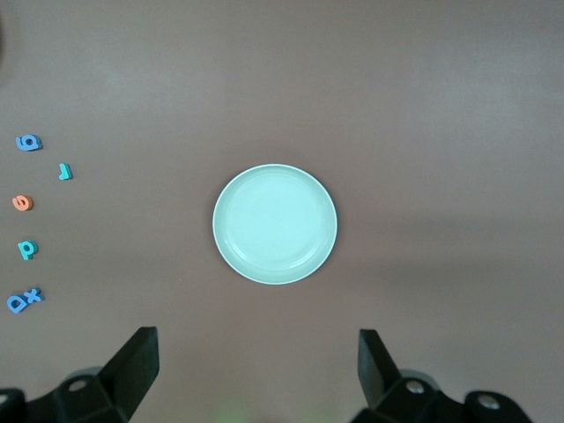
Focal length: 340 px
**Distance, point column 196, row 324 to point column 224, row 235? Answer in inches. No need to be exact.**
about 7 inches

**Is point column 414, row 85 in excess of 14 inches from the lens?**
yes

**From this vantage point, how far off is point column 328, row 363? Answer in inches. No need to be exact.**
about 25 inches

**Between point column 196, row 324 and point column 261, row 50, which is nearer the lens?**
point column 261, row 50

